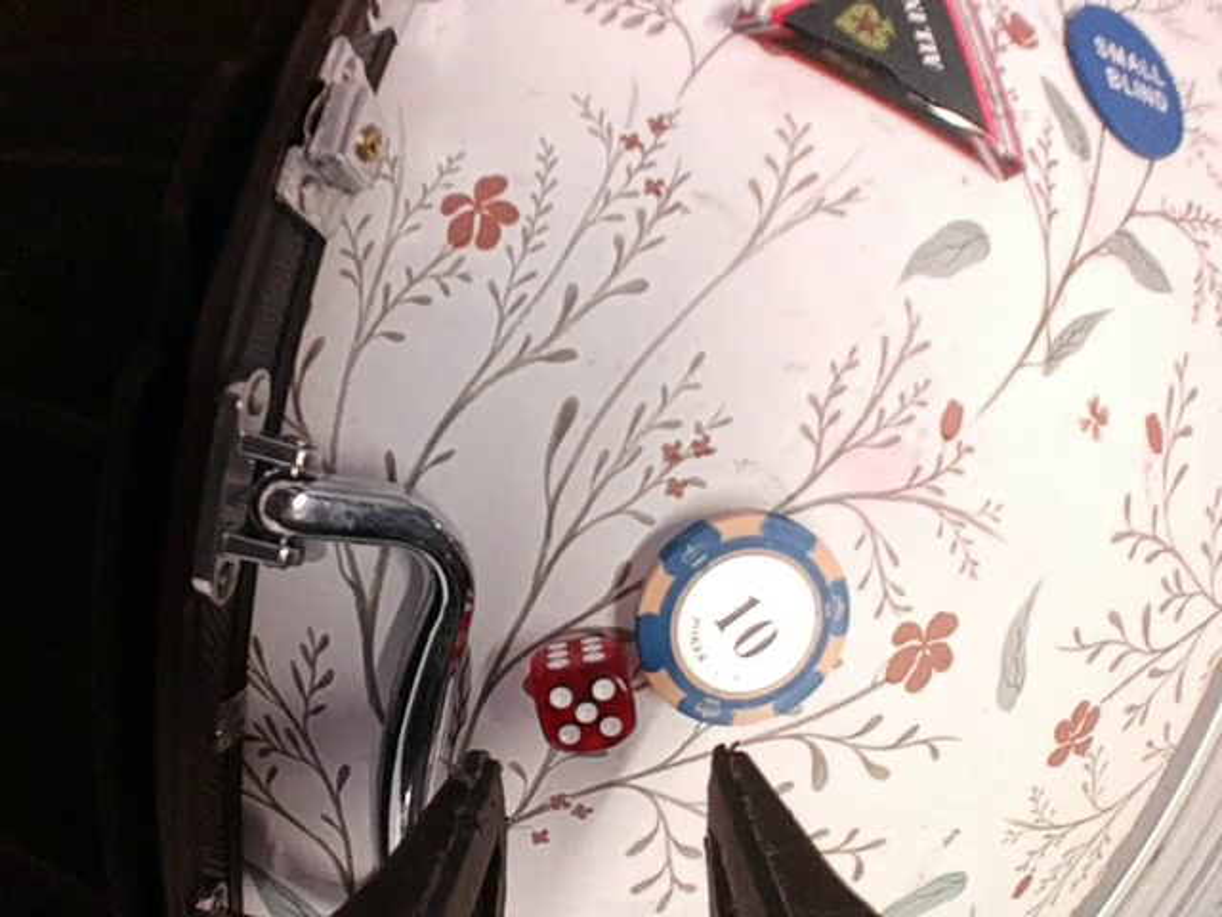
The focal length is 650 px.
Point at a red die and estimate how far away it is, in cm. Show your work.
Location: (579, 686)
Edge pixels: (535, 701), (630, 686)
Span in the image = sqrt((630 - 535)**2 + (701 - 686)**2) = 96 px
True span ~ 1.6 cm
Distance = focal length * true span / span in the image = 650 * 1.6 / 96 = 10.8 cm
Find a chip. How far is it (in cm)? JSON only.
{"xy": [745, 600], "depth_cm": 11.0}
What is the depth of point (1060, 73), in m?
0.120
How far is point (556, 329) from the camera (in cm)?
11.2
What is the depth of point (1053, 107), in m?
0.120
